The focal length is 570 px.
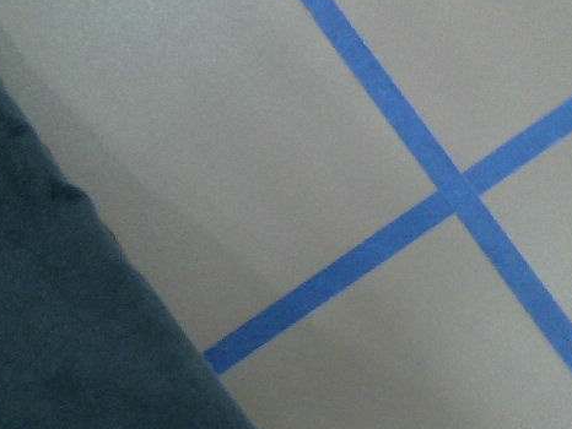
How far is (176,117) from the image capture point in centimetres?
21.0

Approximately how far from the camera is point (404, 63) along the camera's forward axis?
21.2cm

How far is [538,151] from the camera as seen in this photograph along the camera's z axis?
0.679 feet

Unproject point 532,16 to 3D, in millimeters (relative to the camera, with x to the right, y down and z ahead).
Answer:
(89, -72, 214)

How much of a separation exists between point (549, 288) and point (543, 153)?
1.88 inches

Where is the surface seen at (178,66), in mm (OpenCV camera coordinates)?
(-40, -55, 213)

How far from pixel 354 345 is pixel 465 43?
11.7cm

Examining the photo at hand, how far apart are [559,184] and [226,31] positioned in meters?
0.13

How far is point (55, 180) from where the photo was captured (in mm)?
196

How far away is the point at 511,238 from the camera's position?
0.665 feet

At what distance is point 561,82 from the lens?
0.691 feet

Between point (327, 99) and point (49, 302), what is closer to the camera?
point (49, 302)

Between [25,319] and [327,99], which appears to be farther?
[327,99]

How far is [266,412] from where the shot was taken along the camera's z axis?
195 mm

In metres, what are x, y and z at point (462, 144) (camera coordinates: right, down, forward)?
(0.063, -0.025, 0.208)

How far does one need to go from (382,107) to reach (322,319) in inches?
3.14

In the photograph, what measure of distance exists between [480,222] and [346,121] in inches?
2.34

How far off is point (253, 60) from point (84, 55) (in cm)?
6.4

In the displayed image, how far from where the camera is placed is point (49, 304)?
187 mm

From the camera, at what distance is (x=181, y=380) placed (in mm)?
181
